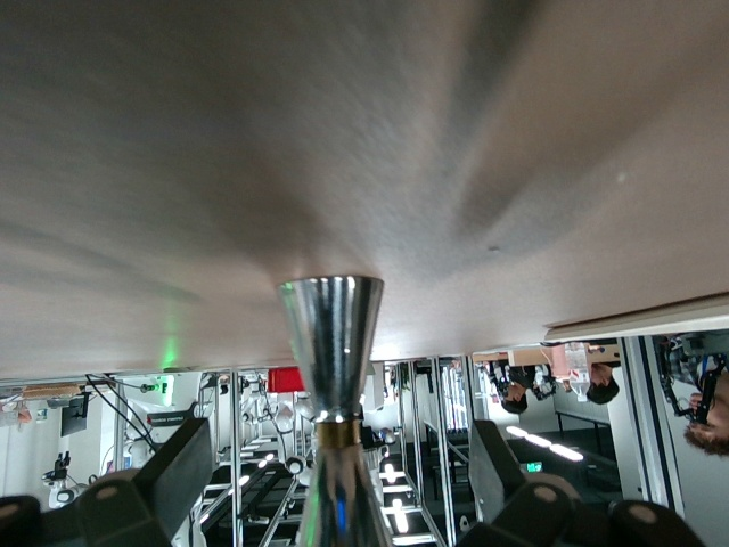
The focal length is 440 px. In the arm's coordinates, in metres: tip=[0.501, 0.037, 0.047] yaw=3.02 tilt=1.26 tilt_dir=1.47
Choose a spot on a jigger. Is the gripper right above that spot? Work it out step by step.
Jigger: pixel (330, 310)
Spot straight below the gripper: (329, 292)
Gap right in the image ~ 0.002 m
Gap up in the image ~ 0.026 m, ignoring height (the point only appears below the landing spot because of the viewpoint)
Image right, in the arm's axes = (cos(yaw), sin(yaw)) = (cos(3.02), sin(3.02)) = (-0.993, 0.121)
Image up, in the arm's axes = (-sin(yaw), cos(yaw)) = (-0.121, -0.993)
Move = gap right * image right + gap up * image up = 0.002 * (-0.993, 0.121) + 0.026 * (-0.121, -0.993) = (-0.005, -0.026) m
New position = tip + move = (0.501, 0.037) + (-0.005, -0.026) = (0.496, 0.011) m
Length of the move = sqrt((-0.005)**2 + (-0.026)**2) = 0.026 m
Lined up (within 0.02 m)? 0.026 >= 0.02, so no
